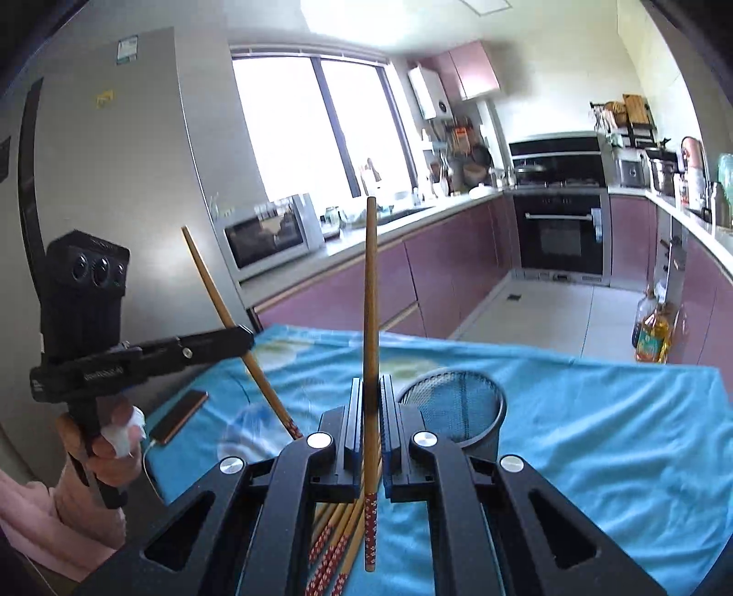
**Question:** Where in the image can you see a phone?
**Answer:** [179, 414]

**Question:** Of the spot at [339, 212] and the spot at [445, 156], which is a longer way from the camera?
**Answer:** The spot at [445, 156]

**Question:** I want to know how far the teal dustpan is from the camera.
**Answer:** Not in view

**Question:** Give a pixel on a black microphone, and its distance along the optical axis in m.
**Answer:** Not in frame

